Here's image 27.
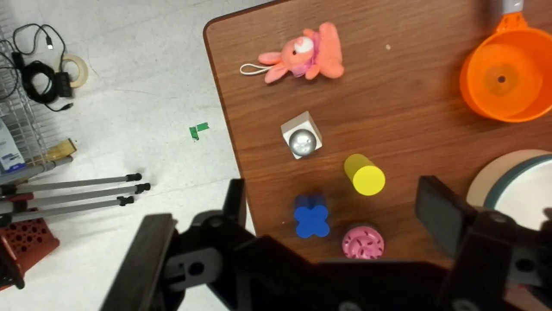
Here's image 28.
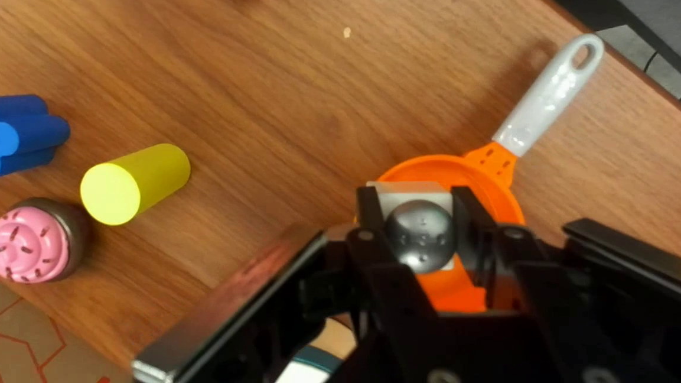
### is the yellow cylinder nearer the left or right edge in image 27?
right

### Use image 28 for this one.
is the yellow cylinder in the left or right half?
left

